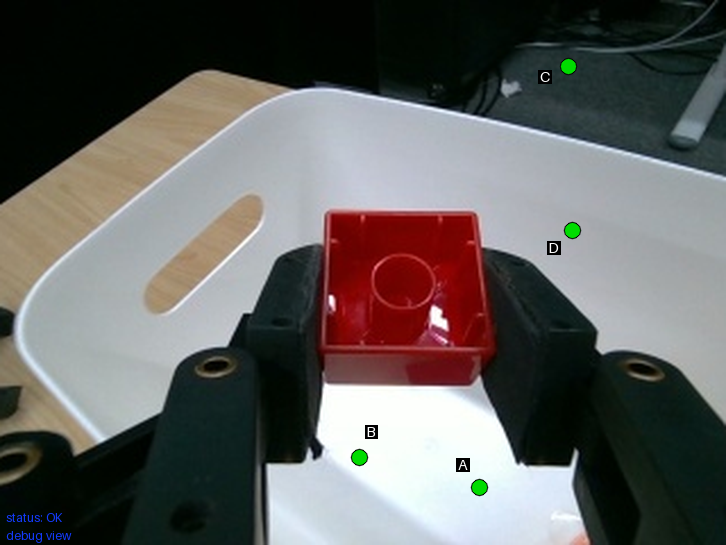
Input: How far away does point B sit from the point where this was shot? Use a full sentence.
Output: The camera sees point B at a depth of 27.2cm.
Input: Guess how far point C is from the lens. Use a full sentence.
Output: From the lens, point C is about 169.3cm away.
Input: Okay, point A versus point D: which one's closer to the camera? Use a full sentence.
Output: Of point A and point D, the shallower in depth is point D.
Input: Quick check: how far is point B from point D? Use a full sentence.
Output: A straight line from point B to point D would be 16.3cm long.
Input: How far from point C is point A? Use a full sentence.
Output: The straight-line distance between point A and point C is 177.8cm.
